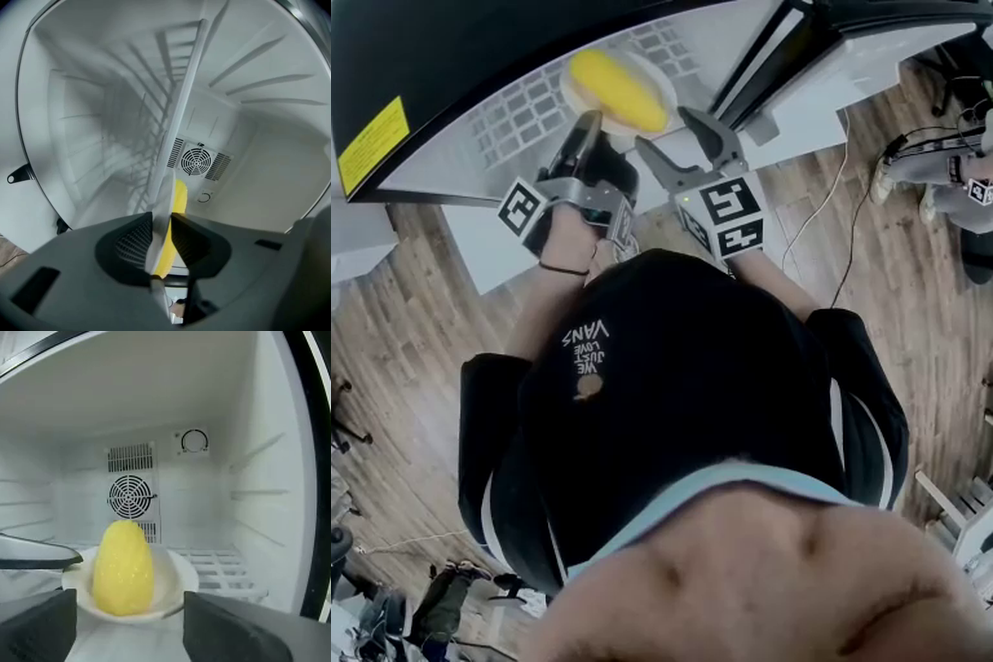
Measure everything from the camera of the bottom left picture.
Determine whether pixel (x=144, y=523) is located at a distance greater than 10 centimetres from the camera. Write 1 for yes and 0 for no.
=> 1
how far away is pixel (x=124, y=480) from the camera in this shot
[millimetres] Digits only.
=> 347
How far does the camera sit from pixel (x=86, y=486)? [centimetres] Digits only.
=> 36
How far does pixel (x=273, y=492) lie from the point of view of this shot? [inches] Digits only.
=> 7
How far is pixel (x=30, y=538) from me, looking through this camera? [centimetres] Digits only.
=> 27
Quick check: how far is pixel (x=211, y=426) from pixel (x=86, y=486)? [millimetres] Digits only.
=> 275
